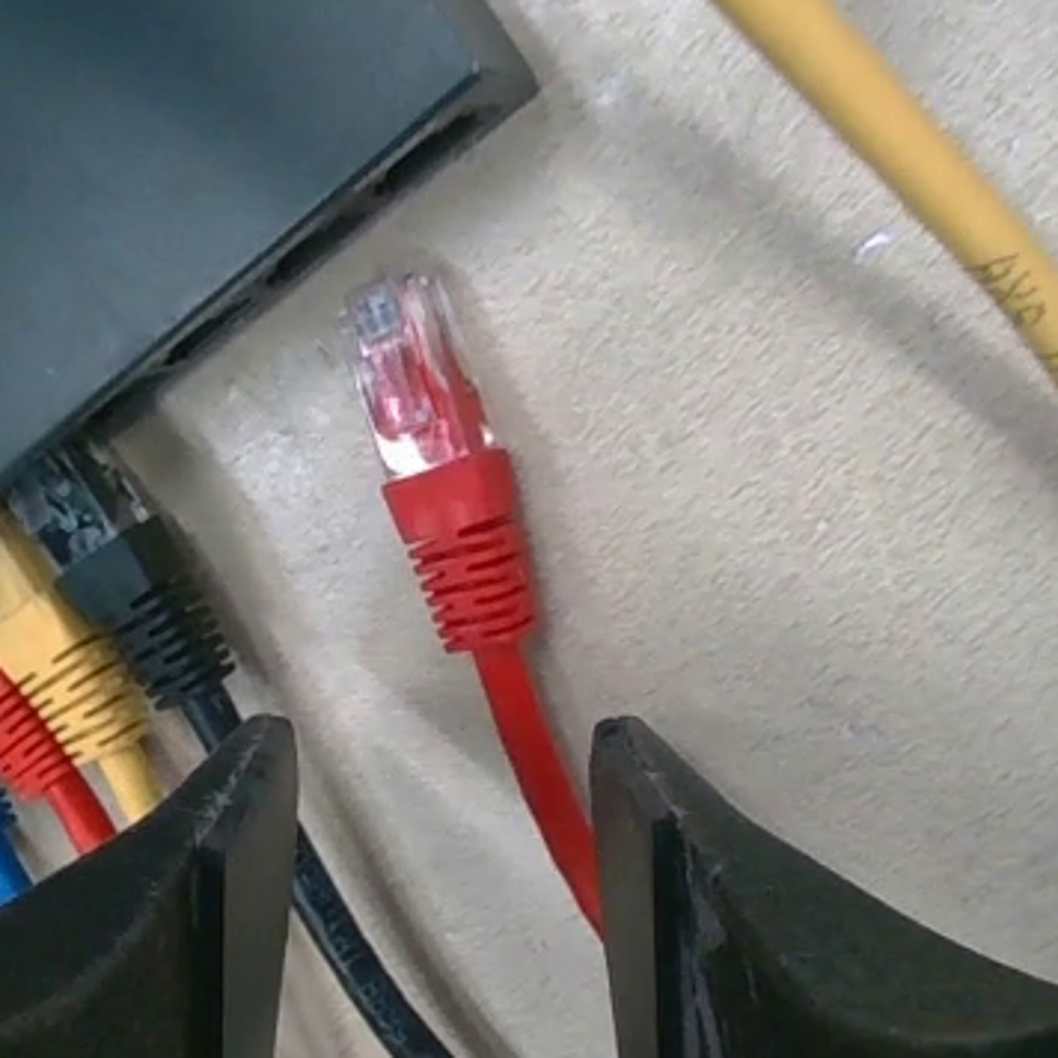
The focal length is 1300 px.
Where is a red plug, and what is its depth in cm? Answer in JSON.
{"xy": [447, 491], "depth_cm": 14.8}
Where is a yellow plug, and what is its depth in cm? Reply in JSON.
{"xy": [43, 646], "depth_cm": 16.2}
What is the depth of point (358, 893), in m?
0.179
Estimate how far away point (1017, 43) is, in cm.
12.6
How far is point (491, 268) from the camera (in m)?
0.148
